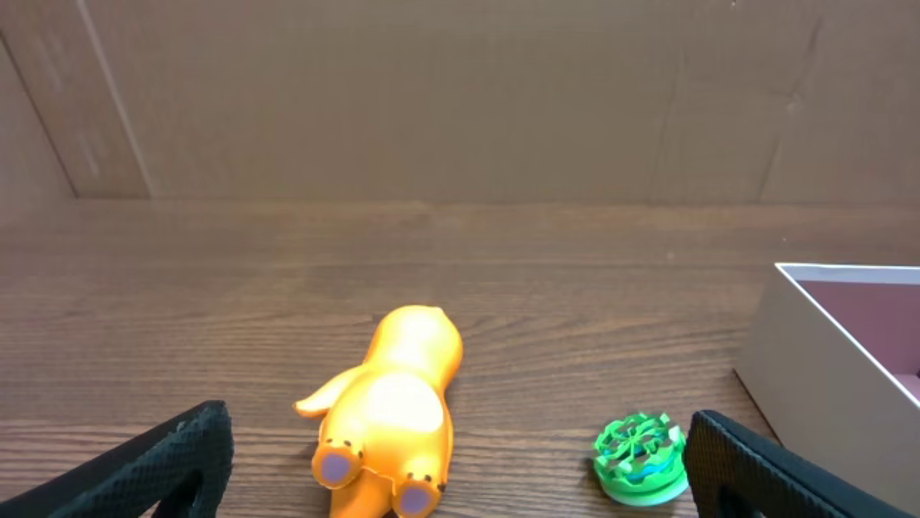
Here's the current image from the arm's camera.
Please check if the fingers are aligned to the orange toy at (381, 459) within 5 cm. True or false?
false

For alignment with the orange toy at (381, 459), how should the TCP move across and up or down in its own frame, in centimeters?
left: 3.7 cm, then down: 10.7 cm

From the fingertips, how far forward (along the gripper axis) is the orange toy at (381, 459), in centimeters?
~8.4 cm

